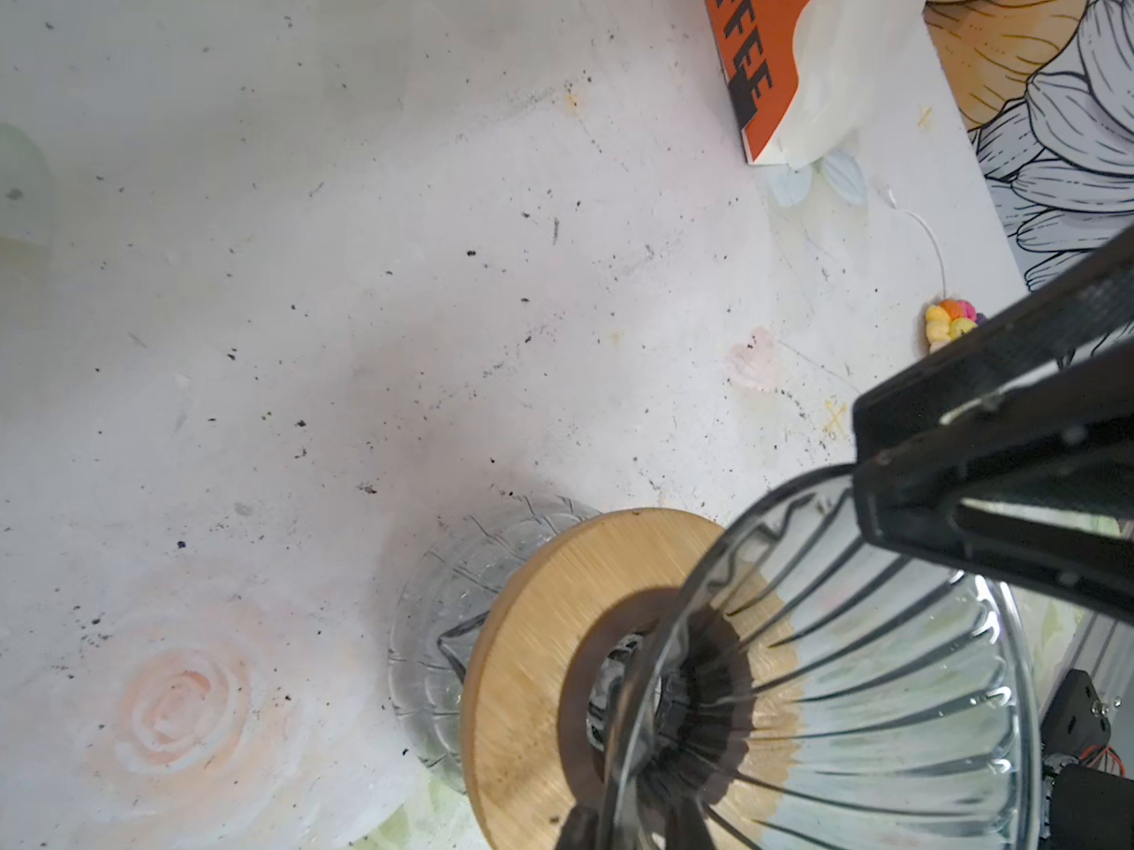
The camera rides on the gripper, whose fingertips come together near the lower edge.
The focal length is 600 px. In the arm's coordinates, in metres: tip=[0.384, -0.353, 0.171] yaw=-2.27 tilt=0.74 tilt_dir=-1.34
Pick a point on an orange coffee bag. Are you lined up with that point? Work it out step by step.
Orange coffee bag: pixel (755, 71)
Spot straight below the gripper: (526, 757)
Error right in the image ≈ 0.142 m
Error up in the image ≈ 0.275 m
Image right, in the arm's axes = (cos(yaw), sin(yaw)) = (cos(-2.27), sin(-2.27)) = (-0.644, -0.765)
Image up, in the arm's axes = (-sin(yaw), cos(yaw)) = (0.765, -0.644)
Move = error right * image right + error up * image up = 0.142 * (-0.644, -0.765) + 0.275 * (0.765, -0.644) = (0.119, -0.286) m
Target = tip + move = (0.384, -0.353) + (0.119, -0.286) = (0.503, -0.639) m
Distance to move = sqrt(0.119^2 + (-0.286)^2) = 0.310 m
Lined up (within 0.02 m)? 0.310 >= 0.02, so no
